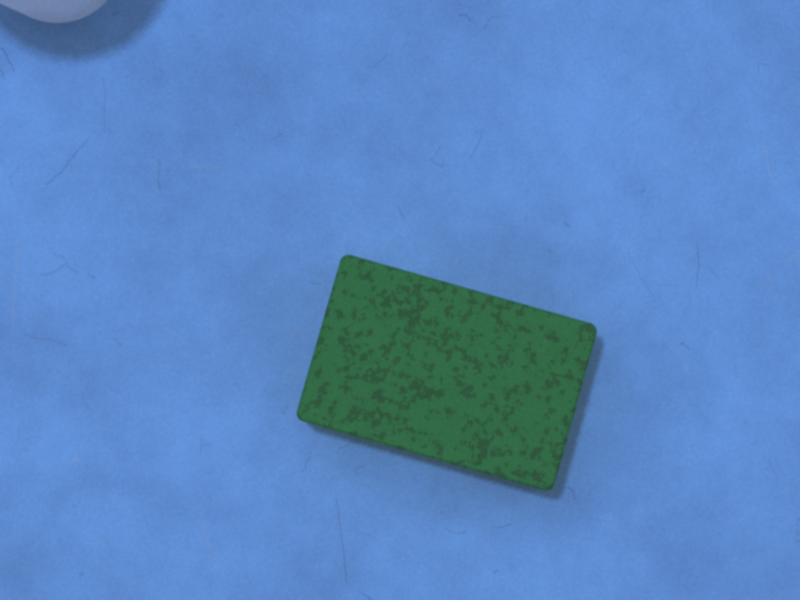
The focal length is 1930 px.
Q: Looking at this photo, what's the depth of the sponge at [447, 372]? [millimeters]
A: 742
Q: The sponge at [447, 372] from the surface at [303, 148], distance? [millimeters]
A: 114
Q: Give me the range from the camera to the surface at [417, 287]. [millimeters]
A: 745
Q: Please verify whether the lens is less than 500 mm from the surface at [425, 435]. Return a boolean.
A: False
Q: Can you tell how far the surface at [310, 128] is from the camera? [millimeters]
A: 783
